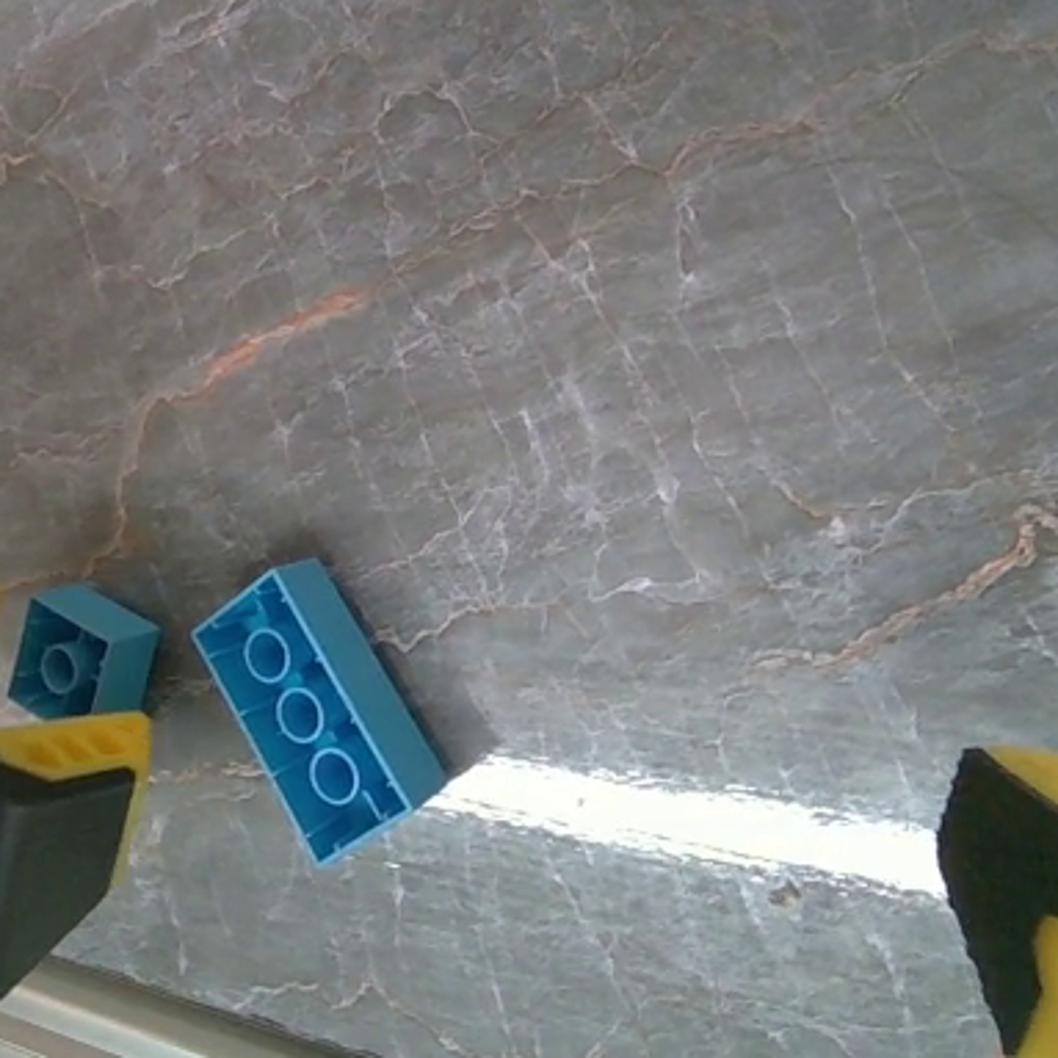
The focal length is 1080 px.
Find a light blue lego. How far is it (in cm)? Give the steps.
Pixel: (335, 738)
Edge pixels: (247, 592), (387, 827)
Size in the image = sqrt((387 - 247)**2 + (827 - 592)**2) = 274 px
True size ~ 6.4 cm
Depth = focal length * true size / size in the image = 1080 * 6.4 / 274 = 25.2 cm
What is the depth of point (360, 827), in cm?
25.2
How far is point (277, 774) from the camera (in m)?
0.256
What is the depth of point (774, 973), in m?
0.223
